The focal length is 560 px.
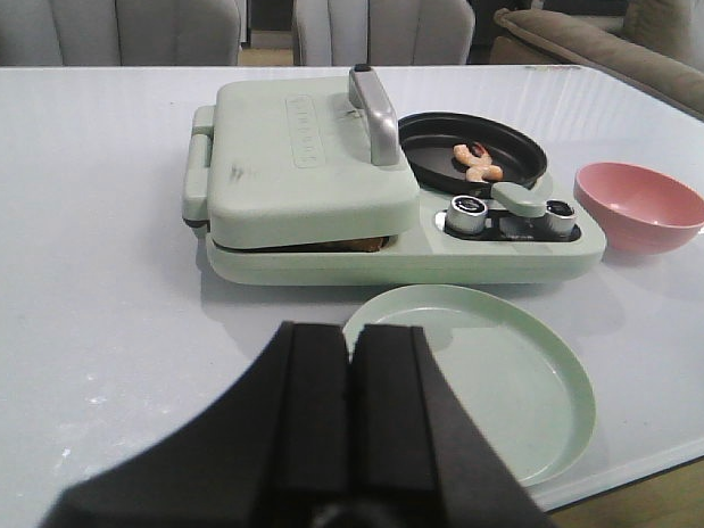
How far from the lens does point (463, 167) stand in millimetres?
579

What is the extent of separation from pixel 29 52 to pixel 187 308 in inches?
36.24

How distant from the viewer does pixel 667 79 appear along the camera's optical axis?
1.445m

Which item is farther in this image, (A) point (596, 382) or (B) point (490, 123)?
(B) point (490, 123)

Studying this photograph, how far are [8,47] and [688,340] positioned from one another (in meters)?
1.193

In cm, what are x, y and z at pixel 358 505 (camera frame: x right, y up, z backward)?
(0.1, -3.1, -7.3)

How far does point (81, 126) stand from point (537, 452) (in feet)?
2.016

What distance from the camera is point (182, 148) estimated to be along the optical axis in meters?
0.661

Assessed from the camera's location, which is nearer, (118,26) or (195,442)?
(195,442)

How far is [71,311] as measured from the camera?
433mm

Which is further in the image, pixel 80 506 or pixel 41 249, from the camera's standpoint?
pixel 41 249

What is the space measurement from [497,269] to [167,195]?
0.340 metres

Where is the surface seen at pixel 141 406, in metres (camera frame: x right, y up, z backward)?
(-0.138, -0.093, -0.373)

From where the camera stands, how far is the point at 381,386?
0.094 m

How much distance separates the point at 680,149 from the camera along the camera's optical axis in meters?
0.838

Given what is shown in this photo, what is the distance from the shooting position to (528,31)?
1.714 meters

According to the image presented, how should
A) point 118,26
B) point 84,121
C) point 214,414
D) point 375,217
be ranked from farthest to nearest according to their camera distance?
point 118,26, point 84,121, point 375,217, point 214,414

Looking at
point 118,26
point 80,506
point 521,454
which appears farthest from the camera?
point 118,26

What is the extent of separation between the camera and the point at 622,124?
2.932ft

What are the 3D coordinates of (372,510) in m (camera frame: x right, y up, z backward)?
(0.003, -0.031, -0.072)

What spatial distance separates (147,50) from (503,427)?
114.9 centimetres

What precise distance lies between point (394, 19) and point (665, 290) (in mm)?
1059

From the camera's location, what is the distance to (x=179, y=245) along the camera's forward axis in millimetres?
513
